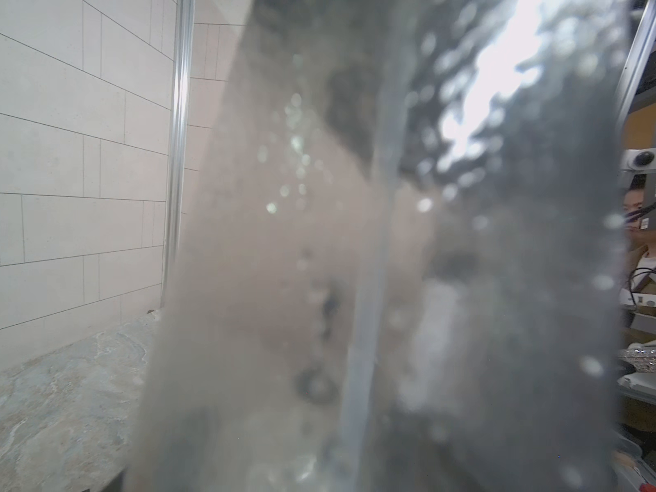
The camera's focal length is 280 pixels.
[INFO] the point at (x=67, y=374) z-depth: 49.6 centimeters.
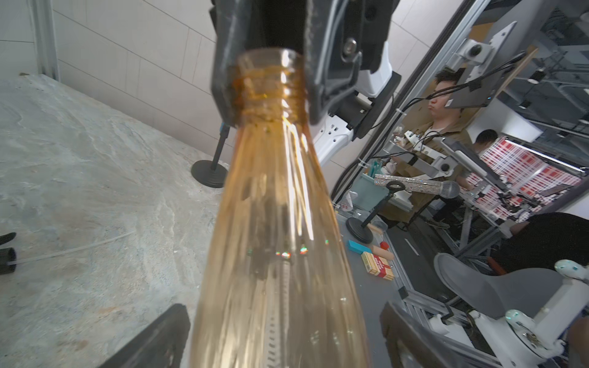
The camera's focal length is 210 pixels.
[INFO] the point at (x=136, y=239) z-depth: 38.4 centimeters.
